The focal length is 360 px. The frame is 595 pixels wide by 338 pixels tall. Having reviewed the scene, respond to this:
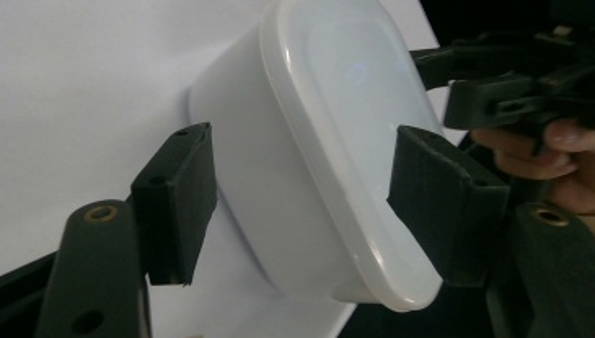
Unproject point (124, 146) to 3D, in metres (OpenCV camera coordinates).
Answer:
(-0.064, -0.008, 0.127)

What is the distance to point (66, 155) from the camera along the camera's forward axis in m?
0.111

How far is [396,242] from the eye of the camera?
12.4 cm

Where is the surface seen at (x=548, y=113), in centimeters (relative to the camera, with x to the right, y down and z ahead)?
(12.7, -2.8, 18.4)

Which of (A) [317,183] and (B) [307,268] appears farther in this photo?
(B) [307,268]

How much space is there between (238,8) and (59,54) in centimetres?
10.8

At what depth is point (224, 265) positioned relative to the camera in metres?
0.147

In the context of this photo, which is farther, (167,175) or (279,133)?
(279,133)

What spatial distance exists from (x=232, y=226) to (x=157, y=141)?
4.8 centimetres

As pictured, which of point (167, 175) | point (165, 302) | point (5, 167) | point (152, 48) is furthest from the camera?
point (152, 48)

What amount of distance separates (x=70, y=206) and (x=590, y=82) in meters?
0.243

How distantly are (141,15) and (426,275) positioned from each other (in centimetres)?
15.3

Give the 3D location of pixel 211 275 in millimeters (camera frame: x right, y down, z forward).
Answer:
(-35, 42, 141)

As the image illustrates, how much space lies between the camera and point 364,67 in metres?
0.145

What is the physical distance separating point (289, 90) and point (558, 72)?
15.8 cm

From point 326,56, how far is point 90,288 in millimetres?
103

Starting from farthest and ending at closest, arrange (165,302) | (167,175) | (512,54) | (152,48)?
(512,54) → (152,48) → (165,302) → (167,175)

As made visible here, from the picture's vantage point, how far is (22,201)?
0.099m

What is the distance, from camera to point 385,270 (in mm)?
116

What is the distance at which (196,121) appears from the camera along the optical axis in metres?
0.145

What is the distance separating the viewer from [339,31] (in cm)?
13.7

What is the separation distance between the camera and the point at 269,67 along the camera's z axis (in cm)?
10.9

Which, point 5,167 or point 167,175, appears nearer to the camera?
point 167,175
